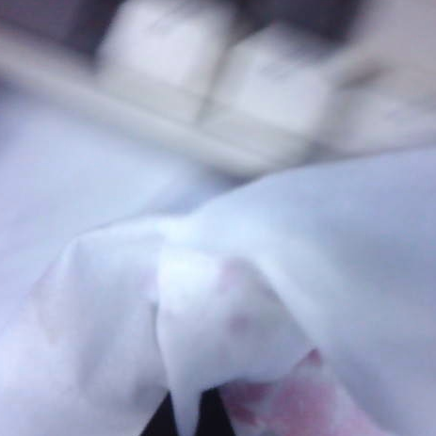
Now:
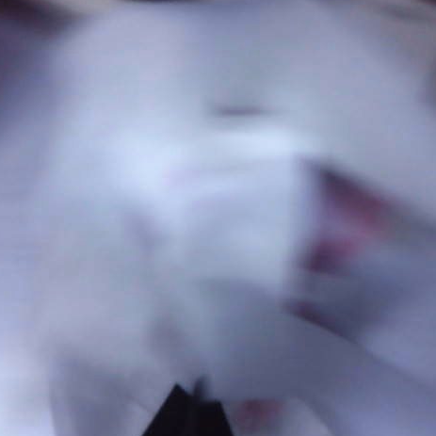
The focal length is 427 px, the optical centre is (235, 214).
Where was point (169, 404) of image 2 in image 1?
on the gripper
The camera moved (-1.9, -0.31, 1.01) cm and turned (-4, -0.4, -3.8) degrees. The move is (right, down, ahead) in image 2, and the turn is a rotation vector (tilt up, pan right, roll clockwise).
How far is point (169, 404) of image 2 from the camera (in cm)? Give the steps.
Match in image 1: it moves with the camera, so can't triangulate
Depth ≈ 8.3 cm
